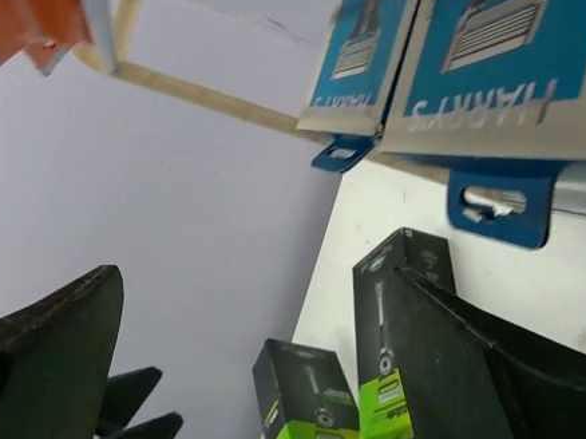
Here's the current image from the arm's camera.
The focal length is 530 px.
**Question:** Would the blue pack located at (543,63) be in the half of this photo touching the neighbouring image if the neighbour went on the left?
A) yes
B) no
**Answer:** B

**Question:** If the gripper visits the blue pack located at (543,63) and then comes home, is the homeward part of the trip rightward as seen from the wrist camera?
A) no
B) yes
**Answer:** A

